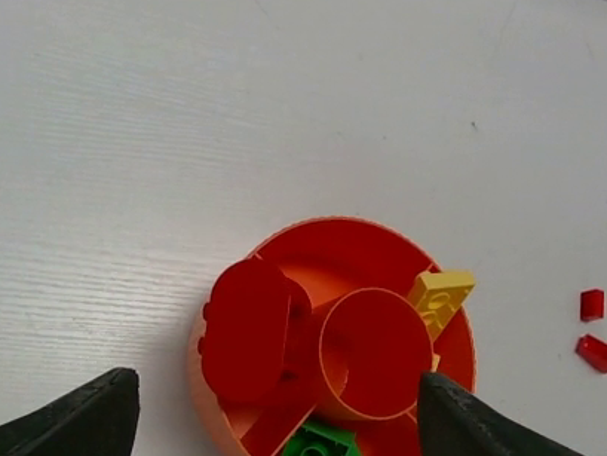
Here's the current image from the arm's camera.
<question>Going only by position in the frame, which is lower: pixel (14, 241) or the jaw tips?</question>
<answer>the jaw tips</answer>
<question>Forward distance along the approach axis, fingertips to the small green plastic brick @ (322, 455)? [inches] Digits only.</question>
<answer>2.0</answer>
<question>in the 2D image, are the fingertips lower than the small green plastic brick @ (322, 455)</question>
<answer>no</answer>
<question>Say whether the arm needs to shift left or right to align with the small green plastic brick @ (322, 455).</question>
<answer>right</answer>
